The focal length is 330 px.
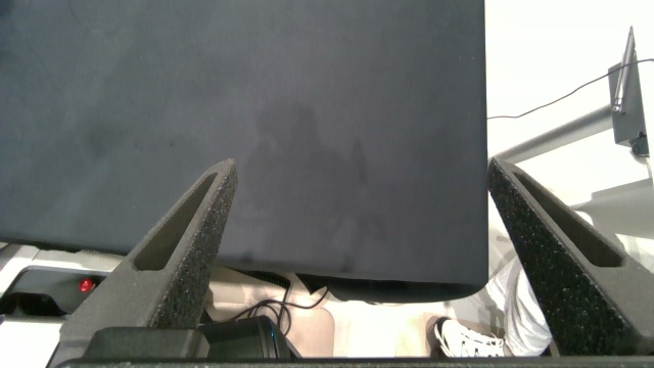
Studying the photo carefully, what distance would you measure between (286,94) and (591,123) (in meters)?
0.68

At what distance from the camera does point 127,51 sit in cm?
34.6

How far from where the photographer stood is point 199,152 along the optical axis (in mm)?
341

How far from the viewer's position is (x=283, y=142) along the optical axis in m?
0.36

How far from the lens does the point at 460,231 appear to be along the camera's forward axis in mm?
388

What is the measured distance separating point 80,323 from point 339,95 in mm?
357

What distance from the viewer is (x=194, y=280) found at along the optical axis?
0.286 ft

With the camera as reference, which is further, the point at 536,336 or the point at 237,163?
the point at 536,336

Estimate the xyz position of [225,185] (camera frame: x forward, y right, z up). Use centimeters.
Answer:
(11.0, -3.5, 0.0)

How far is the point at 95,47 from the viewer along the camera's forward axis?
34.0cm

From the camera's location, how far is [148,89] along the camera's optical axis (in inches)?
13.50

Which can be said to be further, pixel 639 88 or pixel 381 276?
pixel 639 88

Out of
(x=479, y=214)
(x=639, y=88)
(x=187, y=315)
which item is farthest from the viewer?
(x=639, y=88)

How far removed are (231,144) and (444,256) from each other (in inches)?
10.48

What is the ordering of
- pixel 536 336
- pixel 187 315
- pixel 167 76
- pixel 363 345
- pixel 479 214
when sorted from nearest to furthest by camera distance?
pixel 187 315, pixel 167 76, pixel 479 214, pixel 536 336, pixel 363 345

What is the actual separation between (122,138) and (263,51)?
176mm

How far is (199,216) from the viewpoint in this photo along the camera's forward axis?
93 mm

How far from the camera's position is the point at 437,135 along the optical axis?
40.8 cm

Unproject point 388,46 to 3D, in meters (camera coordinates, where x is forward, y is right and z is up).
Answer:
(0.420, 0.073, 0.175)

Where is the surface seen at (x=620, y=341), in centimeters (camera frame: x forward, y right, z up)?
(6.6, 5.8, -3.1)

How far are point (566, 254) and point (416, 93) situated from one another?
36.1 centimetres

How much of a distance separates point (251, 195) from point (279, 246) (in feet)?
0.20
